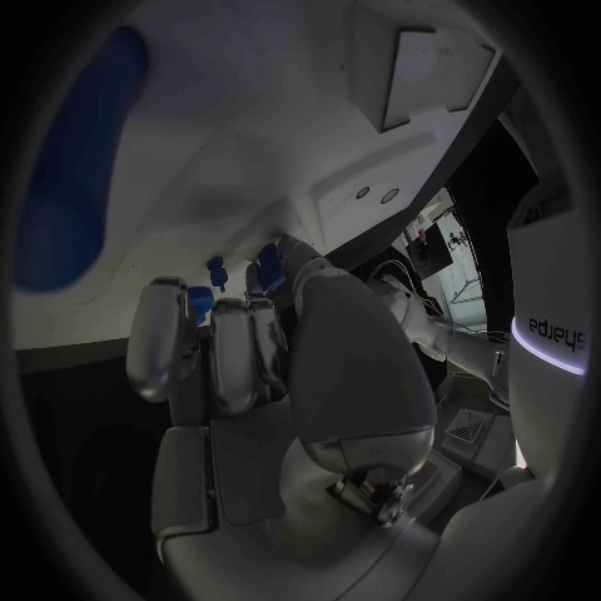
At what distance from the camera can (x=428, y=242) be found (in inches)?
47.11

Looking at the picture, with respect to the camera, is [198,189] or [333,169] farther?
[333,169]

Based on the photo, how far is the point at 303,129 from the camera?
0.211ft

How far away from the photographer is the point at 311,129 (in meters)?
0.07

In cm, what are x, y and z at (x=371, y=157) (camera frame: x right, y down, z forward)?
(5.3, -8.1, 9.6)

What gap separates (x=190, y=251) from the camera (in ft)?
0.33

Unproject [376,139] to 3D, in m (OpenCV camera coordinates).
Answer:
(0.051, -0.083, 0.083)

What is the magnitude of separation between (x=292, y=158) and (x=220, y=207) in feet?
0.15

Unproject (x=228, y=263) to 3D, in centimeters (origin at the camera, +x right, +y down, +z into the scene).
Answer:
(-6.1, -2.6, 14.3)

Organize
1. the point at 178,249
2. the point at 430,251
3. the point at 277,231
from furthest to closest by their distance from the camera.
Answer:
the point at 430,251 → the point at 277,231 → the point at 178,249

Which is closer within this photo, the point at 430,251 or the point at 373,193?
the point at 373,193

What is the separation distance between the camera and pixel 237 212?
9.5 centimetres

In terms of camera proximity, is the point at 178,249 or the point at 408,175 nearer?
the point at 178,249

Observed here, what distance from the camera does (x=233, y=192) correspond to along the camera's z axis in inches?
3.15

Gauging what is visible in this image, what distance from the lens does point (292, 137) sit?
66mm

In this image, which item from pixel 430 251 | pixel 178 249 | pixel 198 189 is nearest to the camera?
pixel 198 189

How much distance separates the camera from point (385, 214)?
207mm

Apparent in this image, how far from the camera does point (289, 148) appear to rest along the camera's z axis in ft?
0.23

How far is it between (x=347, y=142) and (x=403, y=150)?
0.06 m

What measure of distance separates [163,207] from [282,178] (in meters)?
0.07

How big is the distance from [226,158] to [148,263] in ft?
0.24

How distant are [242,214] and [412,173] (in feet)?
0.53

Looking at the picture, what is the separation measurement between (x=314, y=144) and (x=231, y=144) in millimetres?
44
